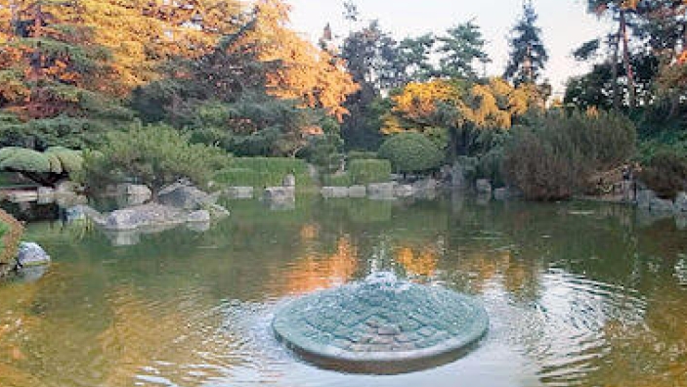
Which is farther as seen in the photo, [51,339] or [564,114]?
[564,114]

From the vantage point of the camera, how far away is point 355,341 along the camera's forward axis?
18.2 feet

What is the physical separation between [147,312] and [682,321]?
6092 millimetres

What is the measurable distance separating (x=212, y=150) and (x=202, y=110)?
6.72 m

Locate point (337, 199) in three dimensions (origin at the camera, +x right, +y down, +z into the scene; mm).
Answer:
(-163, 261, 21325)

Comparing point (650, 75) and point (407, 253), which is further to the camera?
point (650, 75)

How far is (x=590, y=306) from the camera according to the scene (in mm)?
6722

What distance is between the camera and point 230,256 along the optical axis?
10.5m

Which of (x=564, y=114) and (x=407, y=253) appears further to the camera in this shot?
(x=564, y=114)

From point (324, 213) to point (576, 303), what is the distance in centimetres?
1076

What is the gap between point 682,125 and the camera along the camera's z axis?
2237 cm

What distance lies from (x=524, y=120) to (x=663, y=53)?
6.13 meters

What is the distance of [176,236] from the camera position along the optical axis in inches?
507

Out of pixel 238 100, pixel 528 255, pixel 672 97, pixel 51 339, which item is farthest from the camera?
pixel 238 100

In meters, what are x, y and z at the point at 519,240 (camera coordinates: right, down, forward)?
(3.54, 0.96, 11.47)

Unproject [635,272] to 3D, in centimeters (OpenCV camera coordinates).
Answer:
(437, 117, 835)

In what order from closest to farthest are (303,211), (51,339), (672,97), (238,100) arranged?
(51,339)
(303,211)
(672,97)
(238,100)

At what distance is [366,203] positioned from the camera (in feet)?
65.1

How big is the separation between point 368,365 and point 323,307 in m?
1.28

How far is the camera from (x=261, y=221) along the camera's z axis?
1556 cm

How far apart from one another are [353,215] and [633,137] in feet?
30.6

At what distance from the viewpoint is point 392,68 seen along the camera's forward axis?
4378cm

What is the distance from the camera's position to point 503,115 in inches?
1016
